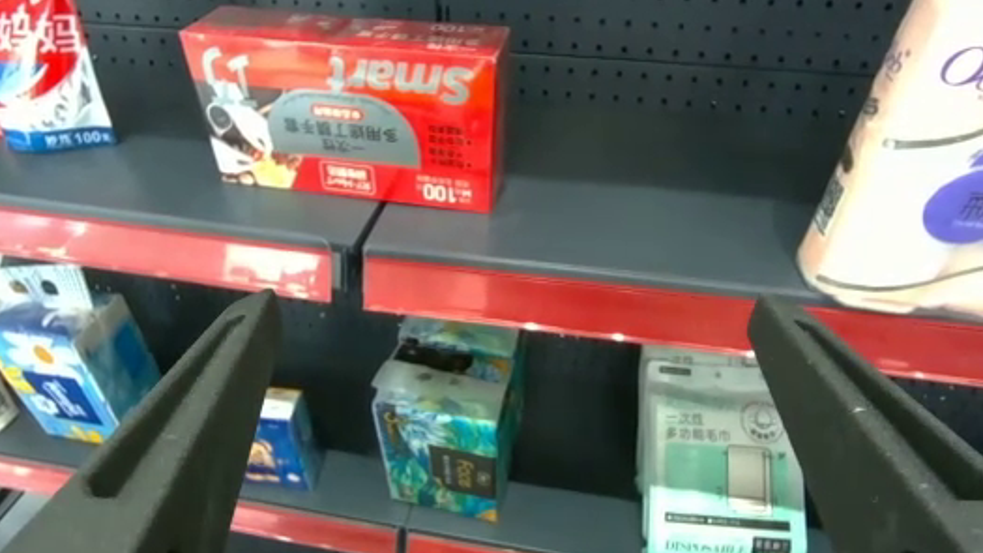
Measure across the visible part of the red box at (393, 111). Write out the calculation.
Real size: about 22.9 cm
Edge pixels: (202, 97), (502, 120)
Apparent size = sqrt((502 - 202)^2 + (120 - 97)^2) = 301 px
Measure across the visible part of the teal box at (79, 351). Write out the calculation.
Real size: about 15.4 cm
Edge pixels: (19, 395), (129, 317)
Apparent size = sqrt((129 - 19)^2 + (395 - 317)^2) = 135 px
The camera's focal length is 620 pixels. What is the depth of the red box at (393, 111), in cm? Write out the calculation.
Distance = focal length * real size / apparent size = 620 * 22.9 / 301 = 47.2 cm
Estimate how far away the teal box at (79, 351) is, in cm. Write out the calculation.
Distance = focal length * real size / apparent size = 620 * 15.4 / 135 = 70.7 cm
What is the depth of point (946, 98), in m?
0.32
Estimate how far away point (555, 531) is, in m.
0.71
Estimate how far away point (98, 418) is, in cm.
71.7
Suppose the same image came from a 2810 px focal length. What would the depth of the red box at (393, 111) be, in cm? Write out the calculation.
Distance = focal length * real size / apparent size = 2810 * 22.9 / 301 = 213.8 cm
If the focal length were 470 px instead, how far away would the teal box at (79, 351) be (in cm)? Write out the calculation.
Distance = focal length * real size / apparent size = 470 * 15.4 / 135 = 53.6 cm
